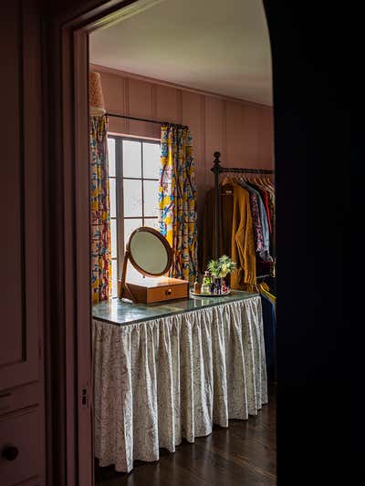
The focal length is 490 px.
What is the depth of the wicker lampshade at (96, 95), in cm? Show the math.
Opposite edges: (90, 70), (97, 115)
True size ~ 24.3 cm
Apparent size = sqrt((97 - 90)**2 + (115 - 70)**2) = 46 px
Depth = focal length * true size / apparent size = 490 * 24.3 / 46 = 258.8 cm
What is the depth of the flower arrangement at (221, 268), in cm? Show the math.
Opposite edges: (209, 274), (232, 259)
True size ~ 20.7 cm
Apparent size = sqrt((232 - 209)**2 + (274 - 259)**2) = 27 px
Depth = focal length * true size / apparent size = 490 * 20.7 / 27 = 375.7 cm
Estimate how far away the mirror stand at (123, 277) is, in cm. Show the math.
Opposite edges: (125, 252), (123, 297)
True size ~ 31.5 cm
Apparent size = sqrt((125 - 123)**2 + (297 - 252)**2) = 45 px
Depth = focal length * true size / apparent size = 490 * 31.5 / 45 = 343.0 cm
